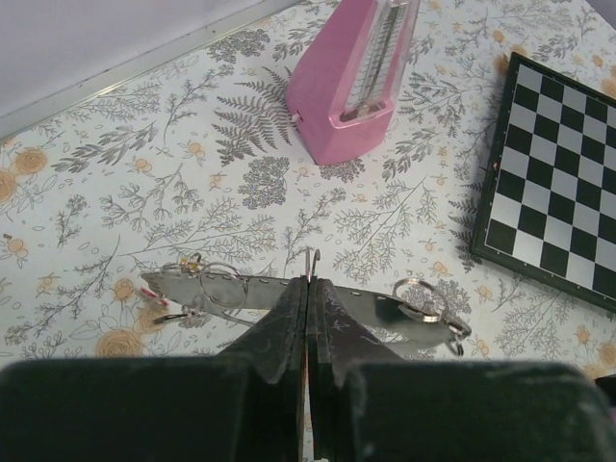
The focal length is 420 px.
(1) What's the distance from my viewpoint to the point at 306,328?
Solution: 3.7 inches
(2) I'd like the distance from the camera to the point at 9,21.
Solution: 14.1 inches
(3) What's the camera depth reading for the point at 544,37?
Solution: 24.6 inches
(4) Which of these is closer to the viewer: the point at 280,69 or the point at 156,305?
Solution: the point at 156,305
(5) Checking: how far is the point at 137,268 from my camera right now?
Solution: 16.0 inches
